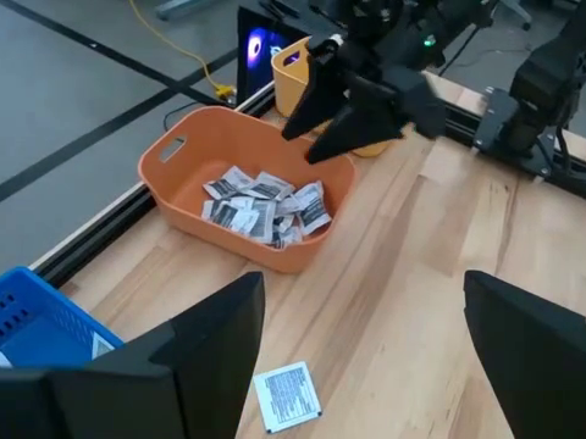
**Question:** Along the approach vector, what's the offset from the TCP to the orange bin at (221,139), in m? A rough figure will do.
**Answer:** approximately 0.39 metres

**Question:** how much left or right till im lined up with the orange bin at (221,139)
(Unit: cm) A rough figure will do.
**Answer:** left: 15 centimetres

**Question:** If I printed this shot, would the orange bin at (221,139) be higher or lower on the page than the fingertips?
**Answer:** higher

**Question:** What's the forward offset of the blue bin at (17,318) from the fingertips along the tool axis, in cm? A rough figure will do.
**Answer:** approximately 19 centimetres

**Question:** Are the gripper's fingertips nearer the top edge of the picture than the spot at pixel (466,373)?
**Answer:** yes

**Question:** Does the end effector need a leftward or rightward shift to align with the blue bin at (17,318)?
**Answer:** left

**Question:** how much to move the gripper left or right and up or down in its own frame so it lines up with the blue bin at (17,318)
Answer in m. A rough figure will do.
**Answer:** left: 0.28 metres / down: 0.13 metres

